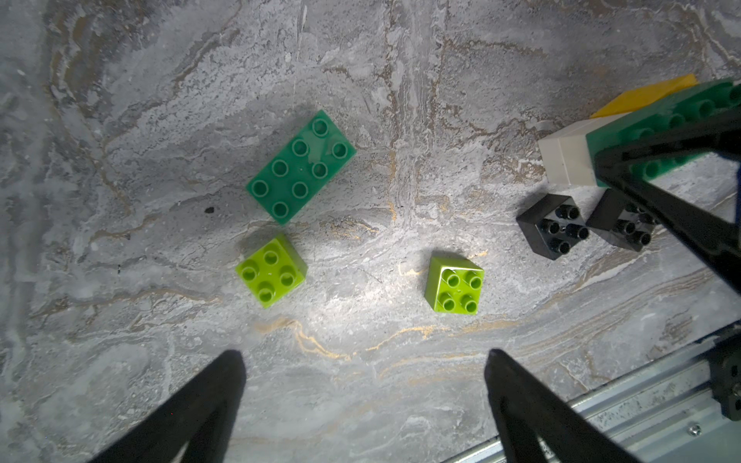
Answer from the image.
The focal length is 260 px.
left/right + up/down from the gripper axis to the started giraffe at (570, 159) 13.4 cm to the right, then 4.5 cm up
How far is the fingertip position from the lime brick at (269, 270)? ~9.2 cm
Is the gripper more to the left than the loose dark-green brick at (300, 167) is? no
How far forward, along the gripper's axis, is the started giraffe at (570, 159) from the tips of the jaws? ~10.5 cm
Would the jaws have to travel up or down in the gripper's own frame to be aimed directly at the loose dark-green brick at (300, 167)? up
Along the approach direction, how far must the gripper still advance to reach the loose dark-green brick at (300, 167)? ~9.0 cm
